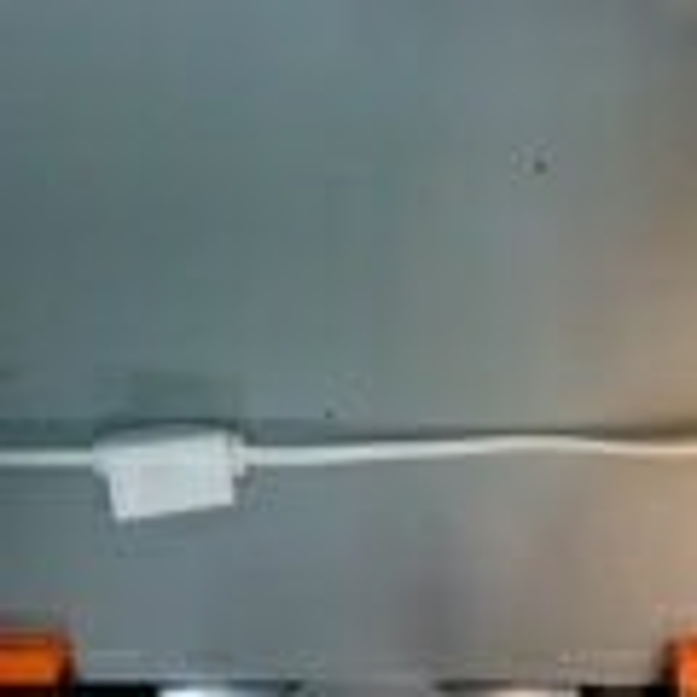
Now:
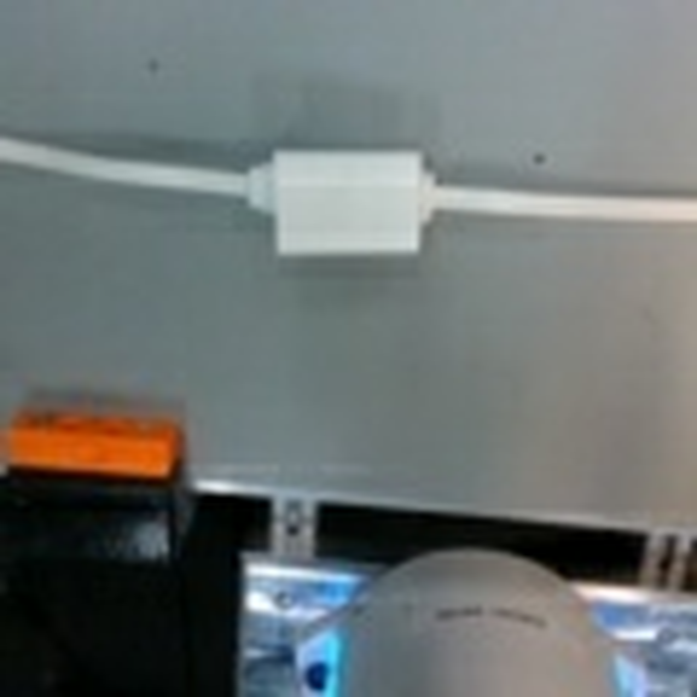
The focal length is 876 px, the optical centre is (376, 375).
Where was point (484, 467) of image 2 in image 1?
[325, 645]
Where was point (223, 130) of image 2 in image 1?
[70, 411]
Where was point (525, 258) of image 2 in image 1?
[331, 486]
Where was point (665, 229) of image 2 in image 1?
[438, 458]
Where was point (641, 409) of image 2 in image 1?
[444, 592]
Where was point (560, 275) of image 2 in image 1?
[361, 497]
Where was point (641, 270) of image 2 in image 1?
[425, 489]
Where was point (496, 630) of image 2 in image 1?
out of view
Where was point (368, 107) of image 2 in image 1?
[186, 386]
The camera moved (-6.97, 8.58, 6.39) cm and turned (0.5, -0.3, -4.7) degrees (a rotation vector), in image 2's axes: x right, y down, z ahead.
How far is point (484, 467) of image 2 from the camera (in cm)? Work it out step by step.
In image 1: (325, 645)
Lens distortion: small
With the camera's turn undone = (325, 645) rotated by (-0.5, 0.3, 4.7) degrees = (307, 648)
Disparity in y = 648 - 467 = 181 px
Pixels from centre = 648 - 375 = 273 px
Depth = (focal length * move down - pixels from centre * move ahead) / disparity = (876 * 8.58 - 273 * 6.39) / 181 = (7516.08 - 1744.47) / 181 = 5771.61 / 181 = 31.9 cm
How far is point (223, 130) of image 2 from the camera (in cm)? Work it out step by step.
In image 1: (70, 411)
Lens distortion: small
With the camera's turn undone = (70, 411) rotated by (-0.5, 0.3, 4.7) degrees = (73, 394)
Disparity in y = 394 - 130 = 264 px
Pixels from centre = 394 - 375 = 19 px
Depth = (focal length * move down - pixels from centre * move ahead) / disparity = (876 * 8.58 - 19 * 6.39) / 264 = (7516.08 - 121.41) / 264 = 7394.67 / 264 = 28.0 cm
